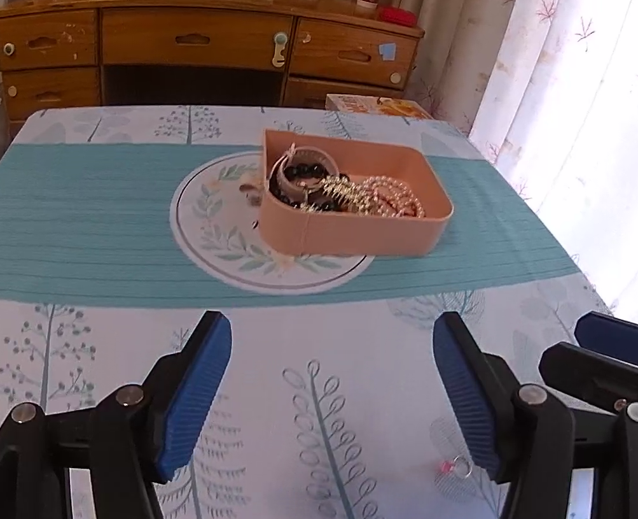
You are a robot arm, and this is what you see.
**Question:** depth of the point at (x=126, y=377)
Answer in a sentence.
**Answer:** From where the picture was taken, the point at (x=126, y=377) is about 227 mm away.

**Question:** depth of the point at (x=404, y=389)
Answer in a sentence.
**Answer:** From where the picture was taken, the point at (x=404, y=389) is about 260 mm away.

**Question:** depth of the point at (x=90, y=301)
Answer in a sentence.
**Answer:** From where the picture was taken, the point at (x=90, y=301) is about 258 mm away.

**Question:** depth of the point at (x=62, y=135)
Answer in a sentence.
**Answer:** From where the picture was taken, the point at (x=62, y=135) is about 389 mm away.

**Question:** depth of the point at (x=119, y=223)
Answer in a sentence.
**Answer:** From where the picture was taken, the point at (x=119, y=223) is about 317 mm away.

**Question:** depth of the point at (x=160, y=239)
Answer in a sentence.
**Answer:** From where the picture was taken, the point at (x=160, y=239) is about 315 mm away.

